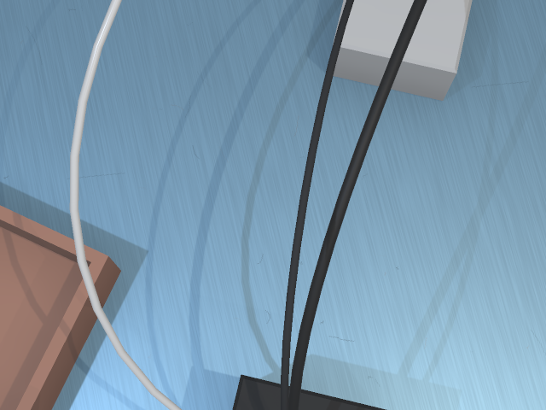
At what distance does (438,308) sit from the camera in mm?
679

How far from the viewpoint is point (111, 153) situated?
27.60 inches

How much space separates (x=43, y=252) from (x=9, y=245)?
0.072 feet

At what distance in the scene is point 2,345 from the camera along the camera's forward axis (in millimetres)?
671

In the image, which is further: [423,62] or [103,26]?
[423,62]

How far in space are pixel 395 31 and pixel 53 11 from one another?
0.768 ft

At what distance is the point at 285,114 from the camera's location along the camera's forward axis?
0.707 m

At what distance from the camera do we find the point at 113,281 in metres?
0.676

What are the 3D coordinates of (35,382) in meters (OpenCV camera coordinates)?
(-0.136, 0.102, 0.614)

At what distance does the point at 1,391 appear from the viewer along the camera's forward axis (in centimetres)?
66.5

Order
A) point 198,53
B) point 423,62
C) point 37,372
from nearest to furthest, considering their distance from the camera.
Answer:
point 37,372
point 423,62
point 198,53

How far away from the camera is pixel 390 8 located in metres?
0.661

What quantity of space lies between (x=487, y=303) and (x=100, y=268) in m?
0.245

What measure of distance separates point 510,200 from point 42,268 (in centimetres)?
30.5

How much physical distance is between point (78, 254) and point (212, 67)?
261mm

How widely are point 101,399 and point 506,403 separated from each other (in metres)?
0.252

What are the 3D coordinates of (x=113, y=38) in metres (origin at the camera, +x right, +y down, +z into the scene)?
(-0.107, -0.112, 0.718)

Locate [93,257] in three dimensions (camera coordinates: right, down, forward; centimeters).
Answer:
(-10.6, 3.1, 63.0)

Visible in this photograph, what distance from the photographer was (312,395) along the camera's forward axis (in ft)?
1.837

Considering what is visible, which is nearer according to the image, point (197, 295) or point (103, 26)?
point (103, 26)

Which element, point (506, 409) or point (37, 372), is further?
point (506, 409)

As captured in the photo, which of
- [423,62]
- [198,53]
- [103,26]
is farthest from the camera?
[198,53]

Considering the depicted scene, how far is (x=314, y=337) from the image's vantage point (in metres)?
0.675
